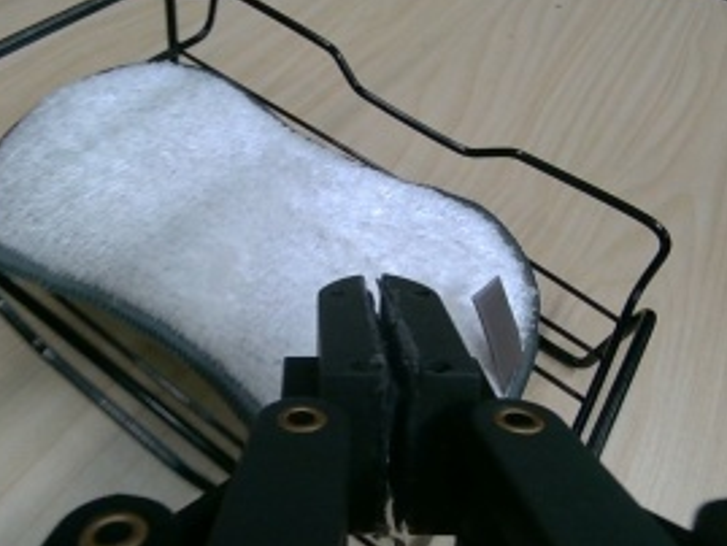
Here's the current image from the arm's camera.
1. Which is the far one, the spot at (x=520, y=523) or the spot at (x=690, y=460)?
(A) the spot at (x=520, y=523)
(B) the spot at (x=690, y=460)
(B) the spot at (x=690, y=460)
2. Can you tell how far the spot at (x=82, y=487) is from the camera?
(A) 161 mm
(B) 420 mm
(C) 99 mm
(D) 260 mm
(A) 161 mm
3. Measure the spot at (x=585, y=71) to the spot at (x=279, y=277), straight line.
(A) 149 mm
(B) 261 mm
(C) 49 mm
(D) 85 mm
(B) 261 mm
4. Measure how much further back the spot at (x=585, y=71) is relative to the spot at (x=631, y=263).
(A) 80 mm
(B) 665 mm
(C) 328 mm
(D) 162 mm
(A) 80 mm
5. Need depth of the spot at (x=225, y=274) from the camera.
(A) 330 mm
(B) 1572 mm
(C) 151 mm
(D) 720 mm
(C) 151 mm
6. Checking: how far is the spot at (x=279, y=277) from my camera right now?
(A) 108 mm
(B) 153 mm
(B) 153 mm
7. I want to know how far the spot at (x=225, y=274) is from the spot at (x=82, y=487).
(A) 76 mm
(B) 162 mm
(C) 344 mm
(A) 76 mm
